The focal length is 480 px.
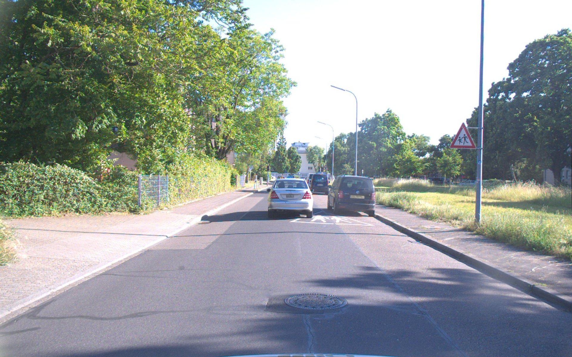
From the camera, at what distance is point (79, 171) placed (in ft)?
54.1

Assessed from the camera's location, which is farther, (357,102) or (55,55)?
(357,102)

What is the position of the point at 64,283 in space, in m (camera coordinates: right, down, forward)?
(-3.40, 1.55, 7.23)

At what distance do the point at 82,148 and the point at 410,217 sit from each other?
40.3 ft

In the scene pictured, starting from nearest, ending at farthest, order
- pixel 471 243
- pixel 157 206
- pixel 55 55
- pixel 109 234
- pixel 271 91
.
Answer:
pixel 471 243, pixel 109 234, pixel 55 55, pixel 157 206, pixel 271 91

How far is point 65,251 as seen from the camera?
983 centimetres

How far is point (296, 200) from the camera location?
16.8 metres

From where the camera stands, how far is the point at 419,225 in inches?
628

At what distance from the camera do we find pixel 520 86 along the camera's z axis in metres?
48.6

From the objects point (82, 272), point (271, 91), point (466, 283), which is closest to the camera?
point (466, 283)

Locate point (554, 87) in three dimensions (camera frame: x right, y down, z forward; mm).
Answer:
(27678, -8764, 50432)

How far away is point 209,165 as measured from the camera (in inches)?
1259

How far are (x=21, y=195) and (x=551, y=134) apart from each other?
46892 millimetres

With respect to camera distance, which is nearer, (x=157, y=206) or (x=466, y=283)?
(x=466, y=283)

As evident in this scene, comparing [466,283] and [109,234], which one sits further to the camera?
[109,234]

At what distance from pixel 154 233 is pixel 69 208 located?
418cm

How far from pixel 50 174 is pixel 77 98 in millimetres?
2467

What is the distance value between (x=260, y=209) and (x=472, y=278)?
589 inches

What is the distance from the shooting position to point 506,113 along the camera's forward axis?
4838cm

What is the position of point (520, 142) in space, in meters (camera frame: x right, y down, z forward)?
(23.90, -3.30, 49.98)

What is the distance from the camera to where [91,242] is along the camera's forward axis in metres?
11.3

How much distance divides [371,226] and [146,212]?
815 centimetres

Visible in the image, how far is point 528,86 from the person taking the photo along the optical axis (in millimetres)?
47774
